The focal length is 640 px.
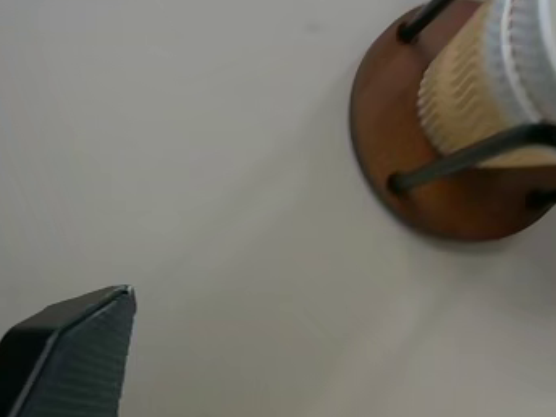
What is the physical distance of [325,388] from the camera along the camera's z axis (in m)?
0.26

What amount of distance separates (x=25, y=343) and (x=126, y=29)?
203 millimetres

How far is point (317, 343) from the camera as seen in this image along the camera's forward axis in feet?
0.86

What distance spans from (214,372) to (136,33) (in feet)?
0.46

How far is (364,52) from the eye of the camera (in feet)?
0.90

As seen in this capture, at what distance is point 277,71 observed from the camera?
0.27 meters

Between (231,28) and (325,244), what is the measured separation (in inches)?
3.81

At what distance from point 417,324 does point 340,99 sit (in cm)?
10.1

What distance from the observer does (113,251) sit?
0.822 feet

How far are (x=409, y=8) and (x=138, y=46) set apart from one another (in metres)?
0.12

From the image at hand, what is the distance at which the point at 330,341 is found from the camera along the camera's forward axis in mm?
265

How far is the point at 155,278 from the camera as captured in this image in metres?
0.25

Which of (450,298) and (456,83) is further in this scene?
(450,298)

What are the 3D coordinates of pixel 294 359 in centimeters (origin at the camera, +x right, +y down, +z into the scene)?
(0.7, 6.2, 26.2)

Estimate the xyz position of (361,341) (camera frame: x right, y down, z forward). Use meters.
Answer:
(0.035, 0.056, 0.267)

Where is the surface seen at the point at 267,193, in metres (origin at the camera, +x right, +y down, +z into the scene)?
(-0.004, -0.006, 0.263)

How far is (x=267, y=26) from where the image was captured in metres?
0.27

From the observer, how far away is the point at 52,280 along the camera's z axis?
0.808 ft

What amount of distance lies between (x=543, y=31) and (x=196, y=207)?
0.472 feet
